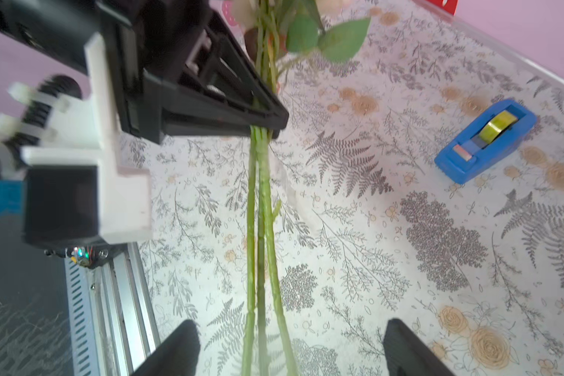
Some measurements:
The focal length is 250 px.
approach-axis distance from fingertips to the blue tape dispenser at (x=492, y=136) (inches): 10.7
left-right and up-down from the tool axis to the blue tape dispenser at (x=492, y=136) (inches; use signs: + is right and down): 10.6, -0.1
